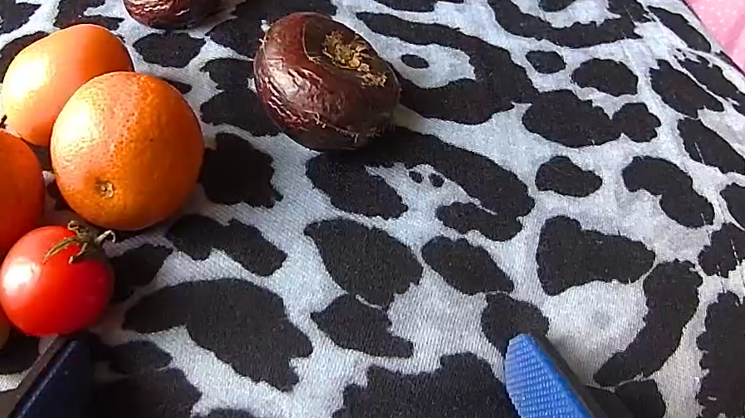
**Question:** Looking through the camera, which side of the dark wrinkled fruit at x=322, y=81 does the mandarin at x=128, y=145 sit on, right or left?
1. left
2. right
**Answer:** 1

**Question:** To drag the mandarin at x=128, y=145 away from the centre of the photo, which way should it be pulled, left or right?
1. right
2. left
**Answer:** 2

**Question:** Suppose a haze effect is added that grows stronger toward the top of the picture; which of the dark wrinkled fruit at x=322, y=81 or the mandarin at x=128, y=145 looks hazier?
1. the dark wrinkled fruit
2. the mandarin
**Answer:** 1

